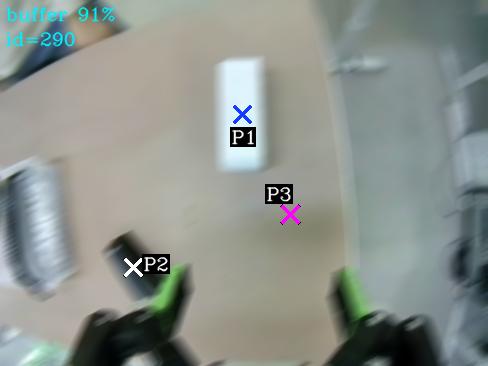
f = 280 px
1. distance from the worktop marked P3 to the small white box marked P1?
Approx. 15.1 centimetres.
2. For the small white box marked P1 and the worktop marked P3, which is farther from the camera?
The worktop.
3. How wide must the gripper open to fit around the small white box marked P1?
Approx. 5.0 centimetres.
